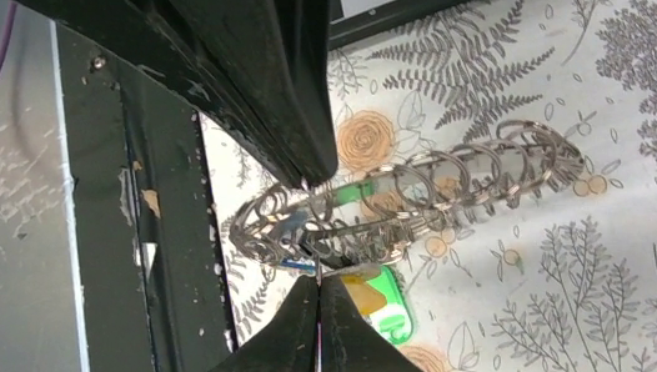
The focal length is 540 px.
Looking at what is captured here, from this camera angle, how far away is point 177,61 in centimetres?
11.6

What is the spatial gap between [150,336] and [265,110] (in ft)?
0.949

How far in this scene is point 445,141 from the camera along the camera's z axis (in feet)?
1.061

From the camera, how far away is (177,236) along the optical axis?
1.243 feet

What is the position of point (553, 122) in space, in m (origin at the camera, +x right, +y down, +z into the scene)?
(0.125, -0.035, 0.303)

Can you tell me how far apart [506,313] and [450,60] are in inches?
6.03

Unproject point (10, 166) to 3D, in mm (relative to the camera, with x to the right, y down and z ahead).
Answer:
(-271, -16, 457)

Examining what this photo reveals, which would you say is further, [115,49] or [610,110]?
[610,110]

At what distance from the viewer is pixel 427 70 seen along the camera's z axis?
337 mm

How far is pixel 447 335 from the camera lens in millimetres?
298

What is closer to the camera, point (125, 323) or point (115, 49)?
point (115, 49)

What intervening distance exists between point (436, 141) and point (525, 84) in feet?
0.193

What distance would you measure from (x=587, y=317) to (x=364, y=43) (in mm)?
212

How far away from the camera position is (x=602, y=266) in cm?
27.8

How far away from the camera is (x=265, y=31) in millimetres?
109

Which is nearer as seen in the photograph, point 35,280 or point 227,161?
point 227,161

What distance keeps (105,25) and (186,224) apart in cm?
28.5

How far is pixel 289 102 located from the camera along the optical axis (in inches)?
5.03

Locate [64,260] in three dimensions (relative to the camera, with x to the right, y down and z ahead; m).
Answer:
(-0.205, 0.058, 0.412)

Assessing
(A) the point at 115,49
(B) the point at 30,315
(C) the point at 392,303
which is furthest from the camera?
(B) the point at 30,315

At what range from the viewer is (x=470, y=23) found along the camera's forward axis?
0.334m

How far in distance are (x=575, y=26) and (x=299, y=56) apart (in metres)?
0.231

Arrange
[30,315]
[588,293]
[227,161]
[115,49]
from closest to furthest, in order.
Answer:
[115,49] < [588,293] < [227,161] < [30,315]
